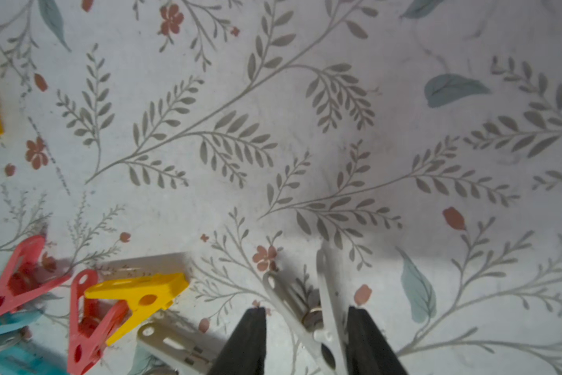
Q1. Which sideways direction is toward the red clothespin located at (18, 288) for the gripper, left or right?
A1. left

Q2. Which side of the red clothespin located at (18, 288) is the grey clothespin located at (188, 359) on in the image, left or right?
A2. right

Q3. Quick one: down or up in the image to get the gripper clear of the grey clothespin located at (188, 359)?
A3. up

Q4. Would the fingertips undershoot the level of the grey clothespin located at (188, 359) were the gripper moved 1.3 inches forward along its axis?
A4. No.

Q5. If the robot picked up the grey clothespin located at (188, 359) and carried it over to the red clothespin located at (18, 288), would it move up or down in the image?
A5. up

